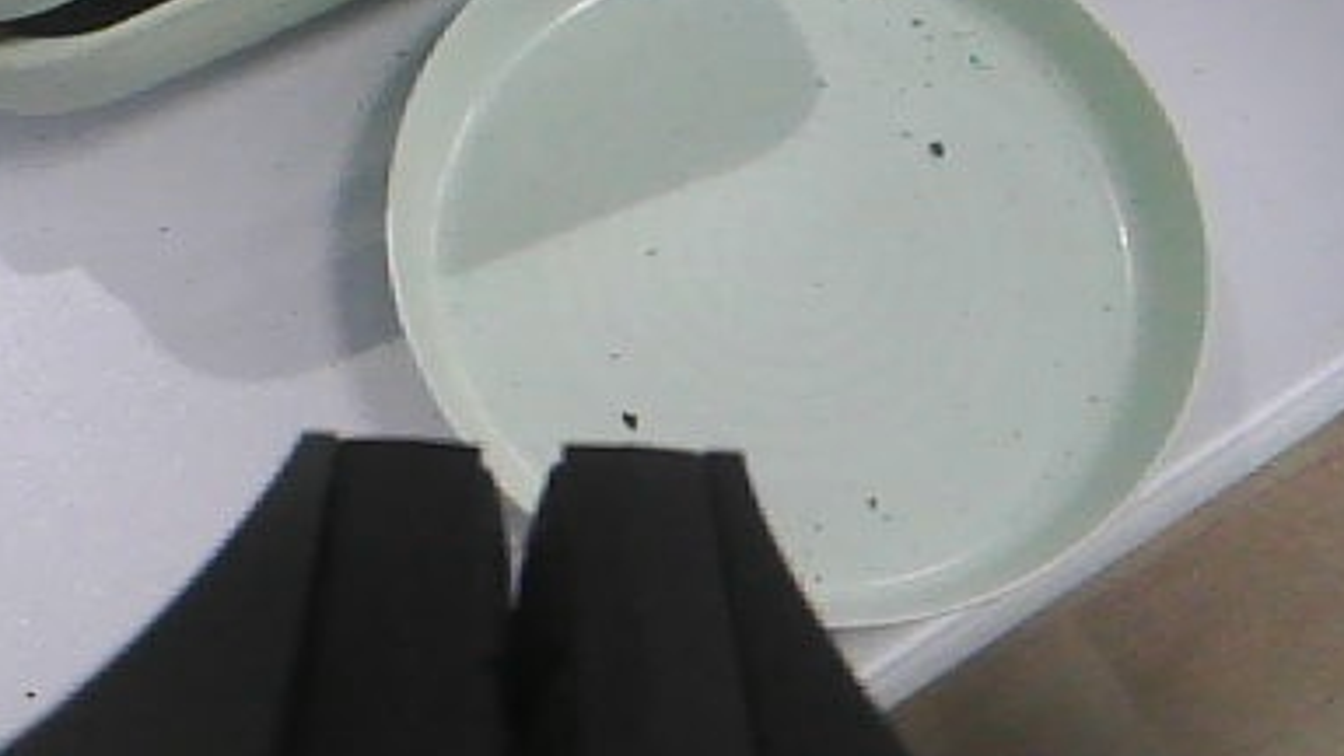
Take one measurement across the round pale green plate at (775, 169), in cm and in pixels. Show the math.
Physical size: about 18.5 cm
Edge pixels: (413, 91), (1193, 384)
Size in the image = sqrt((1193 - 413)^2 + (384 - 91)^2) = 833 px
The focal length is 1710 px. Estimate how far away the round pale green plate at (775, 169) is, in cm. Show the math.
Distance from the camera = focal length * physical size / size in the image = 1710 * 18.5 / 833 = 38.0 cm
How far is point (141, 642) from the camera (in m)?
0.088
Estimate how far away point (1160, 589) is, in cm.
119.9
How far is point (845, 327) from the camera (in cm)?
39.2
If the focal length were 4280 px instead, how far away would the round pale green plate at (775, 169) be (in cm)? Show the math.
Distance from the camera = focal length * physical size / size in the image = 4280 * 18.5 / 833 = 95.1 cm
